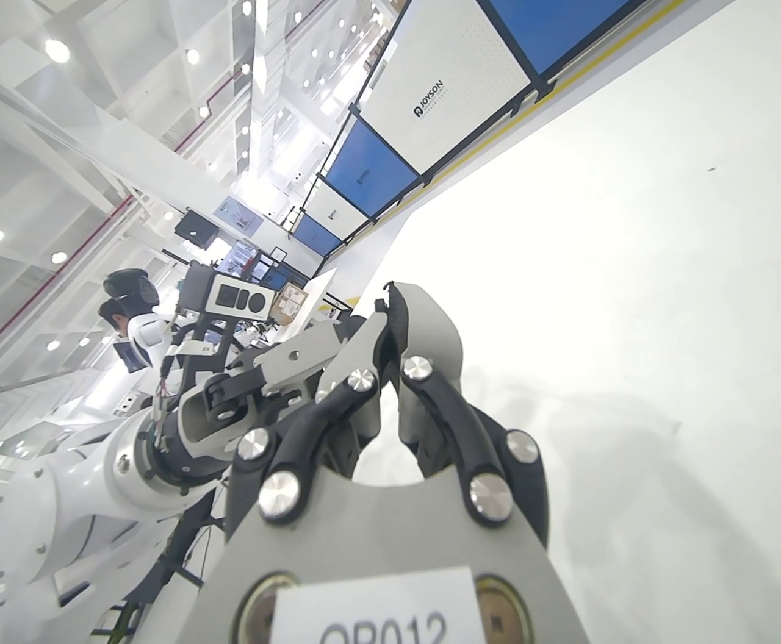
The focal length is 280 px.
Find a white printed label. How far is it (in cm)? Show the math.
Position in the image: (432, 607)
Endpoints: (276, 605), (477, 605)
Span in pixels = 477 - 276 = 201 px
Physical span ≈ 3.4 cm
Distance from the camera = focal length * physical span / span in pixels = 280 * 3.4 / 201 = 4.7 cm
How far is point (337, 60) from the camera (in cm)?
543.6
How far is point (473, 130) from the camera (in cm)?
237.3
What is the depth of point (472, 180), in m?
0.513
